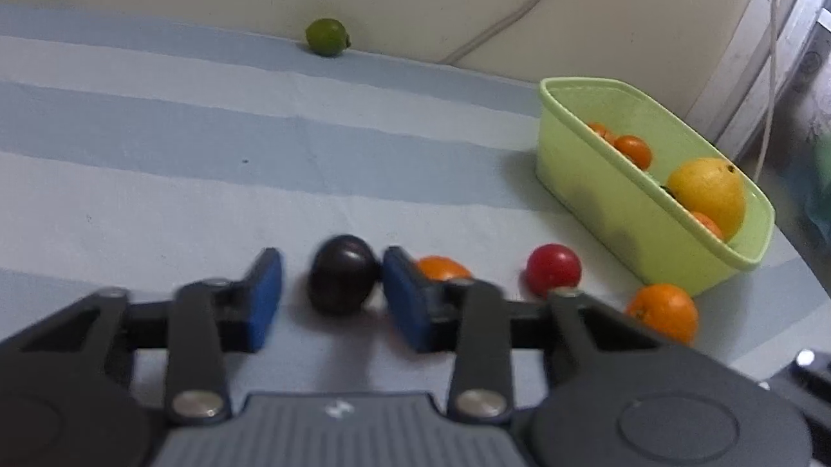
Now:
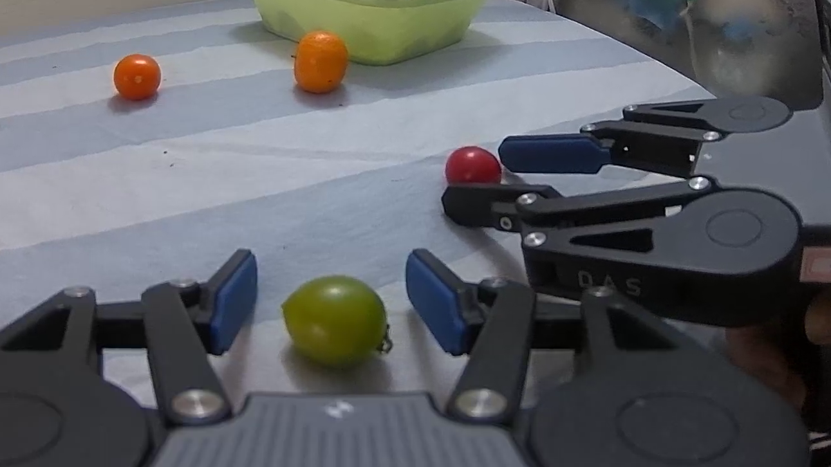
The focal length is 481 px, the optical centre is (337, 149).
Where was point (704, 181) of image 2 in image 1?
out of view
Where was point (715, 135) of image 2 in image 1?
out of view
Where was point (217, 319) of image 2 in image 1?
on the gripper
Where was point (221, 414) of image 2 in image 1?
on the gripper
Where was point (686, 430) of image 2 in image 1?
on the gripper
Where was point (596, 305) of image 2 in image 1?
on the gripper
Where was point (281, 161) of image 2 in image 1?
out of view
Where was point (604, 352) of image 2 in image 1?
on the gripper
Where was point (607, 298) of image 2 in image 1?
on the gripper
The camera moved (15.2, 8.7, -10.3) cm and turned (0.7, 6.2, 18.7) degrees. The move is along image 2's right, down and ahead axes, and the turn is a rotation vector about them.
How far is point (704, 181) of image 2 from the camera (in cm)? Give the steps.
In image 1: out of view, so can't triangulate
Estimated depth: about 12.1 cm
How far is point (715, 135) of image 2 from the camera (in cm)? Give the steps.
In image 1: out of view, so can't triangulate
Estimated depth: about 14.3 cm
